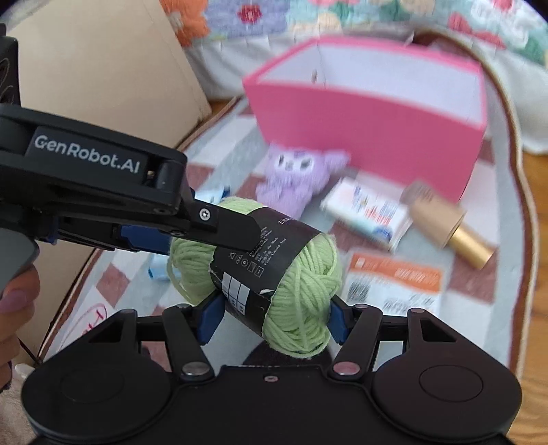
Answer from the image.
Distance of the gold cap seen at (x=472, y=248) from the lens? -> 179 mm.
What distance is the surface at (x=379, y=75) from the camera at? -> 334 mm.
Is it the surface at (x=262, y=211) or the orange label seen at (x=394, y=284) that's closer to the camera? -> The surface at (x=262, y=211).
Which one is less deep in the scene, the surface at (x=151, y=284) or the surface at (x=233, y=320)? -> The surface at (x=233, y=320).
How much distance separates the camera from the surface at (x=276, y=67)? -> 313 mm.
What's the z-distance of the surface at (x=476, y=241) from the camera? -> 178 mm.
Please report the distance between the lens and the surface at (x=235, y=363). -> 210 mm.
